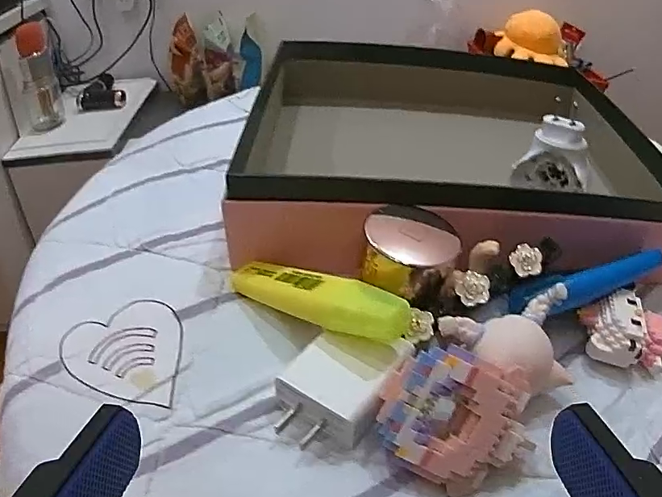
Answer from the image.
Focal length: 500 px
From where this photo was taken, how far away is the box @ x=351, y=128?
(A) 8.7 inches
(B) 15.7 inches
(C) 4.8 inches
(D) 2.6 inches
(B)
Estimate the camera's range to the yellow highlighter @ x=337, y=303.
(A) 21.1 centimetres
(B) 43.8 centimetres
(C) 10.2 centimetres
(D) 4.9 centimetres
(A)
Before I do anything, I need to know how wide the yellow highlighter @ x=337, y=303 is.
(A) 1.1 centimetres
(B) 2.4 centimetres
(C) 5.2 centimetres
(B)
